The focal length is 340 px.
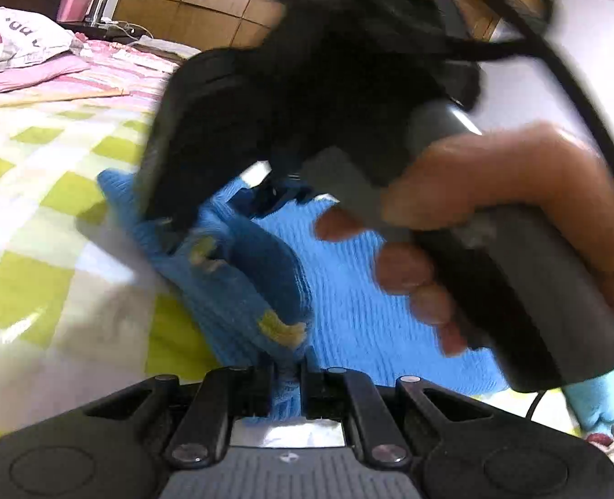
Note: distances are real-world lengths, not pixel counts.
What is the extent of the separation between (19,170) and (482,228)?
33.5 cm

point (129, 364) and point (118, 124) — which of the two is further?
point (118, 124)

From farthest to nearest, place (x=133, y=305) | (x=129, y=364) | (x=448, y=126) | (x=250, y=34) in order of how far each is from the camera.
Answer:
1. (x=250, y=34)
2. (x=133, y=305)
3. (x=129, y=364)
4. (x=448, y=126)

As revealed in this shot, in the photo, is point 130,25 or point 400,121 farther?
point 130,25

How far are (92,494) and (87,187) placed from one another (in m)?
0.27

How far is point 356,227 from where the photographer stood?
5.08 inches

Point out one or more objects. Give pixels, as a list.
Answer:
- blue knit sweater (358, 295)

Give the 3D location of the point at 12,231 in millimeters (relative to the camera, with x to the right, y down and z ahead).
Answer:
(-202, -17, 168)

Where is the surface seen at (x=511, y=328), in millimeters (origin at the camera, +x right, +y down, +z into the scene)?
(57, 21, 80)

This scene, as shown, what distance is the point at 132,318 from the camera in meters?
0.17

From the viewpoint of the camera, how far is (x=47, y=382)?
118mm

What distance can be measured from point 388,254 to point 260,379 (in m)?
0.06

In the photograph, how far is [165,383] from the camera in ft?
0.27

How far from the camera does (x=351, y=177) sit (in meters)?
0.11

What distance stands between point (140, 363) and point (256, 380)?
0.09 m

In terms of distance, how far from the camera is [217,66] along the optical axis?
0.283 feet

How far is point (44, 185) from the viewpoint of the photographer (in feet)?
0.71

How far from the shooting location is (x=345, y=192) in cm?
12.1
